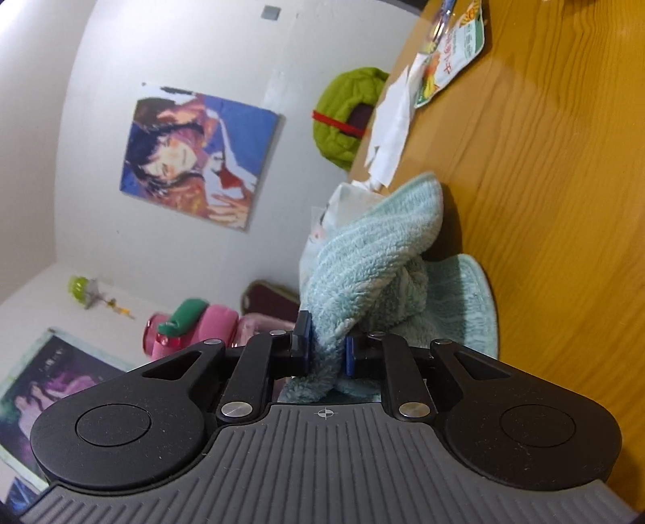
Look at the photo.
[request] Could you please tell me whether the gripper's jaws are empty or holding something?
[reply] Holding something
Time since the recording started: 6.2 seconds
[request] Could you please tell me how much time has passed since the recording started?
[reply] 6.2 seconds have passed since the recording started.
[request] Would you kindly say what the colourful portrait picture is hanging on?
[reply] The colourful portrait picture is hanging on the white wall.
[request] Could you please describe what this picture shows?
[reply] A black gripper holds a fluffy light-blue cloth beside a wooden surface, with colourful pictures on a white wall in the background.
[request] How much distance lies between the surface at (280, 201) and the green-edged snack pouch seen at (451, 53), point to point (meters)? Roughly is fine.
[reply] Close to 1.5 m.
